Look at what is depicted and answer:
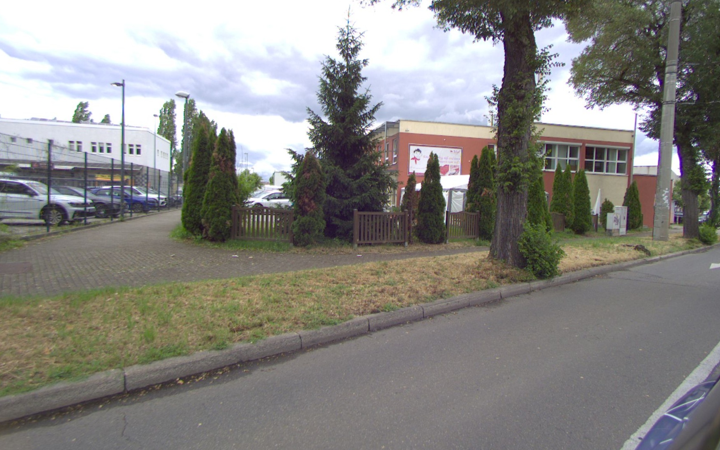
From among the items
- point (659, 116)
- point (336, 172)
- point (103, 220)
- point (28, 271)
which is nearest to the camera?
point (28, 271)

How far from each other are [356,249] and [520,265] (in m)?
4.57

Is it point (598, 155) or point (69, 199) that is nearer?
point (69, 199)

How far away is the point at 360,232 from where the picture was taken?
488 inches

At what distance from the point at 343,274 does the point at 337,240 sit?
206 inches

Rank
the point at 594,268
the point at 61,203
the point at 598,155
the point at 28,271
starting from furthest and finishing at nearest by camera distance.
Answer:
1. the point at 598,155
2. the point at 61,203
3. the point at 594,268
4. the point at 28,271

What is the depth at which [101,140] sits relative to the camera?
58261 millimetres

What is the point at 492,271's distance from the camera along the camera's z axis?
7.93 metres

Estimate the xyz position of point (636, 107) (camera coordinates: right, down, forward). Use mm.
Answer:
(16020, -6559, 23815)

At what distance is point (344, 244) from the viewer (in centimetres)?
1174

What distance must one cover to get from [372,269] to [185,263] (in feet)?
13.3

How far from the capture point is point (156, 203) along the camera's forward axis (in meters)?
25.3

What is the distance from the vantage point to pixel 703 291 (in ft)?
26.3

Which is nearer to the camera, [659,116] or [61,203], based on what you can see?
[61,203]

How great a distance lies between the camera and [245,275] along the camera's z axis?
755 centimetres

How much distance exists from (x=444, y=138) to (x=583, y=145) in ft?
32.2

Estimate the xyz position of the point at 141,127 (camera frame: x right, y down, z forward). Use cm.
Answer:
(-3249, -1394, 5936)

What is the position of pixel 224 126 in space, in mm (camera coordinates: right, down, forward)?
(-4047, -2839, 12007)

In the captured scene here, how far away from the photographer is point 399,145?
1134 inches

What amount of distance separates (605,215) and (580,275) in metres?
17.5

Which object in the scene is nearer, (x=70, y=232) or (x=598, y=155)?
(x=70, y=232)

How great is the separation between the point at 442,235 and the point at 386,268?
637 cm

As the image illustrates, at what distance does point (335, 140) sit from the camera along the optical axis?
13805 mm
